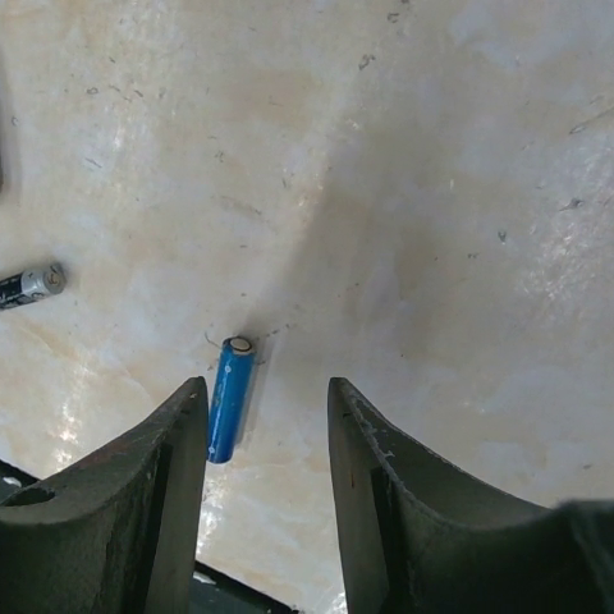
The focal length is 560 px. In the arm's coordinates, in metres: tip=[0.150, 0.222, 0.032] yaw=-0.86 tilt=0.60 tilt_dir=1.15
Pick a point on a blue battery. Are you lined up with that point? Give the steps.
Blue battery: at (239, 352)
Spot straight below the gripper: (288, 356)
Error right in the image ≈ -0.012 m
Error up in the image ≈ 0.003 m
Image right, in the arm's axes = (cos(yaw), sin(yaw)) = (cos(-0.86), sin(-0.86)) = (0.652, -0.758)
Image up, in the arm's axes = (-sin(yaw), cos(yaw)) = (0.758, 0.652)
Move = error right × image right + error up × image up = -0.012 × (0.652, -0.758) + 0.003 × (0.758, 0.652) = (-0.006, 0.011) m
Target = tip + move = (0.150, 0.222) + (-0.006, 0.011) = (0.144, 0.233) m
Length of the move = √((-0.006)² + 0.011²) = 0.013 m
Lined up (within 0.02 m)? 0.013 < 0.02, so yes
